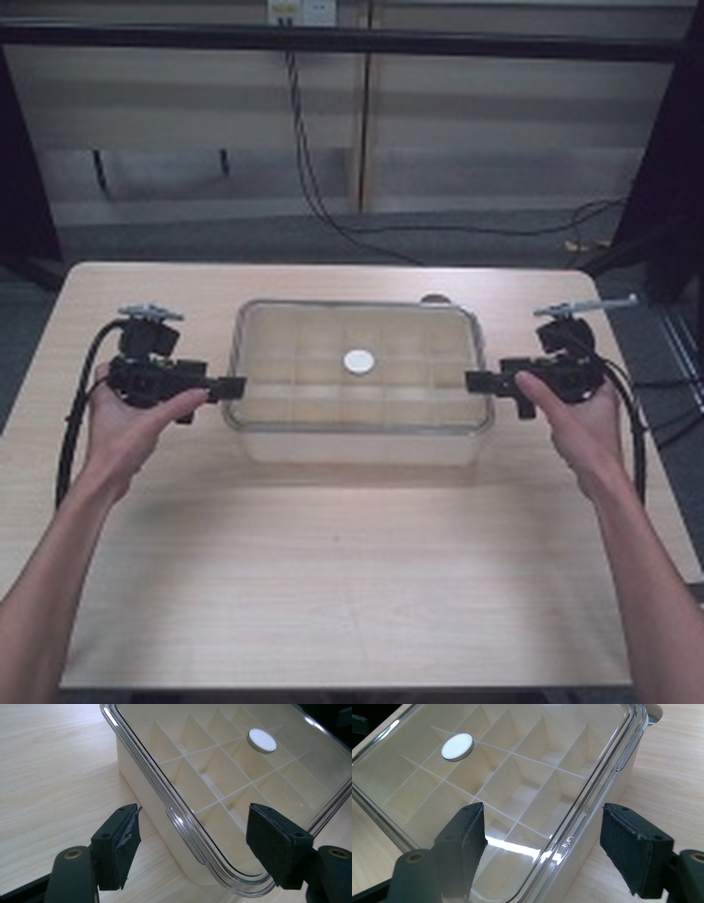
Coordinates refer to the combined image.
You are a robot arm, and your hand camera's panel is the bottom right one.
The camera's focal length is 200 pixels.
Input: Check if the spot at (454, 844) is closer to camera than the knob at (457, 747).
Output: yes
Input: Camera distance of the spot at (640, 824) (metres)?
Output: 0.078
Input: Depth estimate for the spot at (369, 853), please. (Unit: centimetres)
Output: 27.8
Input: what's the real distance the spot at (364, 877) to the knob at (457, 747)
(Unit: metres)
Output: 0.217
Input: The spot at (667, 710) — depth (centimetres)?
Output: 24.6
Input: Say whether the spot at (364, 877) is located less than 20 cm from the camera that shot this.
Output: no
